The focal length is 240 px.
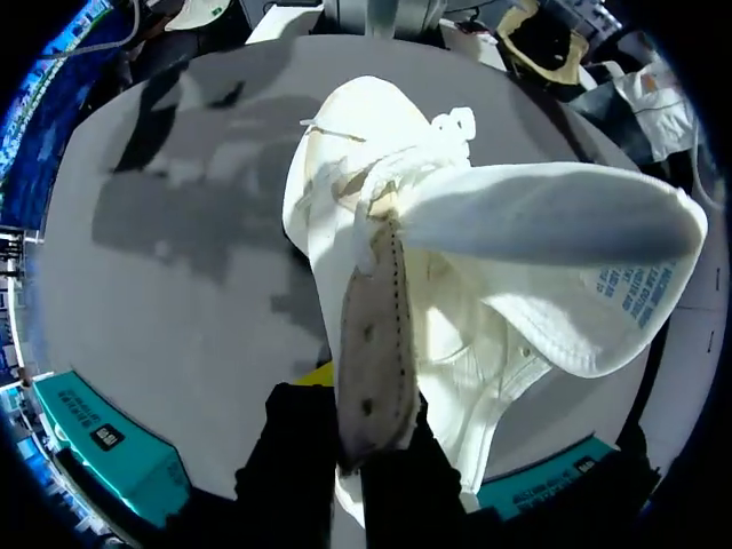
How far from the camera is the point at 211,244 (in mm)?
210

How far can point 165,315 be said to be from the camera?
0.683 ft

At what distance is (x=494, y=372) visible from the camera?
0.207m

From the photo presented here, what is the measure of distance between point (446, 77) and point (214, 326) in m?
0.397

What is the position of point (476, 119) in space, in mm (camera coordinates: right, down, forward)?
(139, -179, 216)

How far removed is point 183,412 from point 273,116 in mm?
369

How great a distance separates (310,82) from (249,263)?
0.710ft

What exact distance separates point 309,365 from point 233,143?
9.59 inches

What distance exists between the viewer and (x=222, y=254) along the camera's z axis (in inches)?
8.28

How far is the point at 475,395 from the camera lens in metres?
0.209

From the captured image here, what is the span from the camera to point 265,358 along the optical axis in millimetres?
210

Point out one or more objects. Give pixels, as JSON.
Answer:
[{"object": "shoe", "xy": [458, 287]}]

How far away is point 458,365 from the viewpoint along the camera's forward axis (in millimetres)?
204

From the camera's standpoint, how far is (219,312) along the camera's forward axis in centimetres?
21.0

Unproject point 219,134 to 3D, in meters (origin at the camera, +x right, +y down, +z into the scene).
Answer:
(-0.158, -0.158, 0.211)
